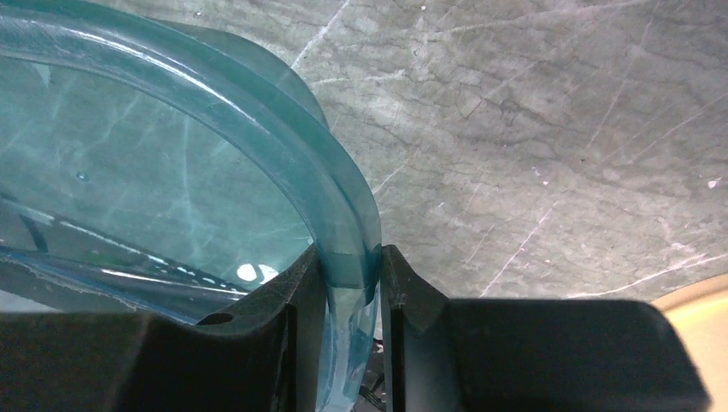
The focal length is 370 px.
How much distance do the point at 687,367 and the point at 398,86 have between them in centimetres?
16.5

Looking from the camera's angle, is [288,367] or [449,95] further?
[449,95]

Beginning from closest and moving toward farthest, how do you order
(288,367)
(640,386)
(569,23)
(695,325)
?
(640,386) < (288,367) < (569,23) < (695,325)

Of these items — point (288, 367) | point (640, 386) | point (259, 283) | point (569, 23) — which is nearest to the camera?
point (640, 386)

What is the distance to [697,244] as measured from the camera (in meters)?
0.205

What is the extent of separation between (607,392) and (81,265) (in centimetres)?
36.6

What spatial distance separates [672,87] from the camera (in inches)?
6.39

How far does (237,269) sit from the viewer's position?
27.0cm

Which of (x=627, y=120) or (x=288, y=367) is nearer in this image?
(x=288, y=367)

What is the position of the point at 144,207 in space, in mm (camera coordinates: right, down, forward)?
(-152, 2, 248)

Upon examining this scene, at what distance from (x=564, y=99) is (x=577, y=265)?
107 mm

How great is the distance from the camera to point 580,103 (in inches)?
6.75

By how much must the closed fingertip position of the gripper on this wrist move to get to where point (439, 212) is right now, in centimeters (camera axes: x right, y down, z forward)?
(4.6, -1.4, 6.8)

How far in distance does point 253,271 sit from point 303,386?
18.9 cm

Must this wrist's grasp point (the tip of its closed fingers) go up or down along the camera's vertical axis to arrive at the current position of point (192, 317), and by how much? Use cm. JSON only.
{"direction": "down", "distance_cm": 6.9}

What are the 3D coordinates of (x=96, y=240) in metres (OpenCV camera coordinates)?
(-0.204, 0.027, 0.274)

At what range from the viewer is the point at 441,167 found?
0.200m

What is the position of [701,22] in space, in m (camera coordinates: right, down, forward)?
(0.132, -0.073, 0.148)

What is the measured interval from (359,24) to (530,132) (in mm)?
97

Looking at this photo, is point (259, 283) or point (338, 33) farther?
point (259, 283)

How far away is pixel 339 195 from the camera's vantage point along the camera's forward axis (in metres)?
0.119

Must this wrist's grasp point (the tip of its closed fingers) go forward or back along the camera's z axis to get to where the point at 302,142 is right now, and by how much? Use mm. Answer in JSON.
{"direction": "back", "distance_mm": 38}

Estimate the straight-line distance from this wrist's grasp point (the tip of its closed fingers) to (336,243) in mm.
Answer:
25

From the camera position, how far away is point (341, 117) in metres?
0.192

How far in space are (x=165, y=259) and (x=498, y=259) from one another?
236 millimetres

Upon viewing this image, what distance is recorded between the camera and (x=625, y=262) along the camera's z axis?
8.61 inches

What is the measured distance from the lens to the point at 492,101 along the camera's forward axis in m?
0.177
